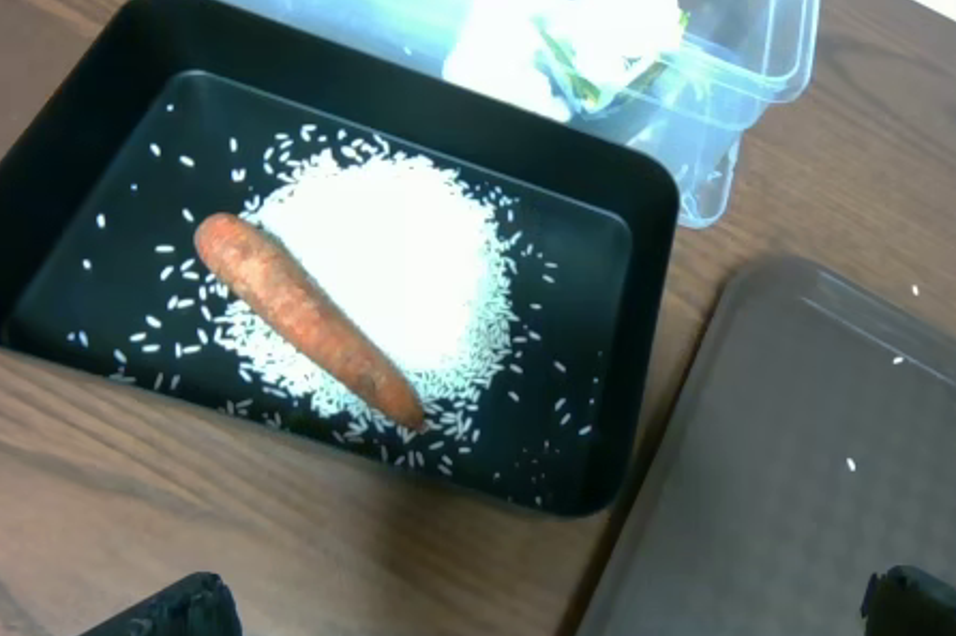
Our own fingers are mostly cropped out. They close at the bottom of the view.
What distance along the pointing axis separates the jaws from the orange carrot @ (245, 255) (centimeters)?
21.1 cm
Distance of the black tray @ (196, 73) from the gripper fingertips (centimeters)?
36.4 cm
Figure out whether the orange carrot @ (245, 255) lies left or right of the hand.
Left
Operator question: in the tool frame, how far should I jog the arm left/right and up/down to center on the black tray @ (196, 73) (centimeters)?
18.0 cm to the left and 4.8 cm up
